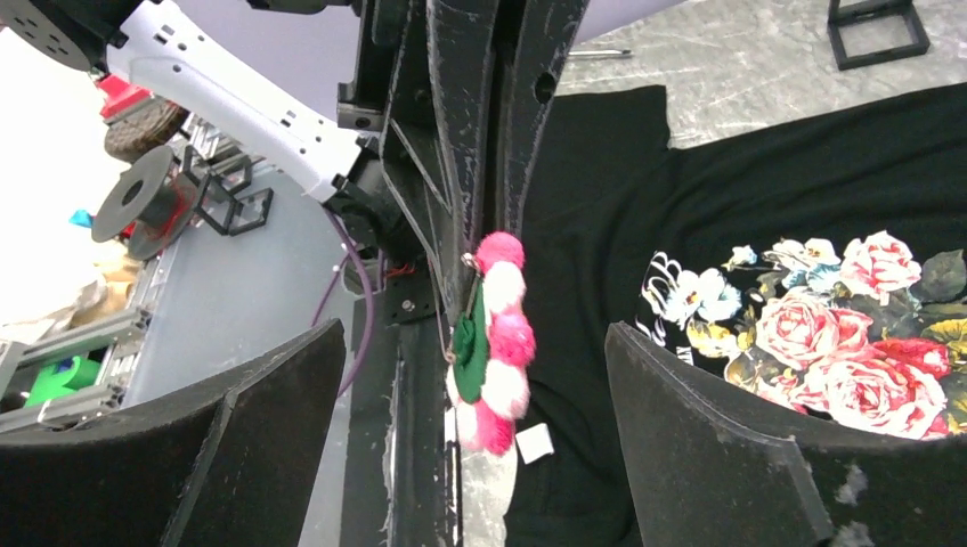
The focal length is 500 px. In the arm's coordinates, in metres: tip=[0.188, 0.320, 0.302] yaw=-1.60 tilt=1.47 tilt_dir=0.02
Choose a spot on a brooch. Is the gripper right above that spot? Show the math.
Brooch: pixel (493, 342)
Spot straight below the gripper: (475, 334)
Error right in the image ≈ 0.009 m
Error up in the image ≈ -0.007 m
Image right, in the arm's axes = (cos(yaw), sin(yaw)) = (cos(-1.60), sin(-1.60)) = (-0.029, -1.000)
Image up, in the arm's axes = (-sin(yaw), cos(yaw)) = (1.000, -0.029)
Move = error right × image right + error up × image up = 0.009 × (-0.029, -1.000) + (-0.007) × (1.000, -0.029) = (-0.007, -0.009) m
New position = tip + move = (0.188, 0.320) + (-0.007, -0.009) = (0.181, 0.311) m
Length of the move = √((-0.007)² + (-0.009)²) = 0.011 m
Lined up (within 0.02 m)? 0.011 < 0.02, so yes
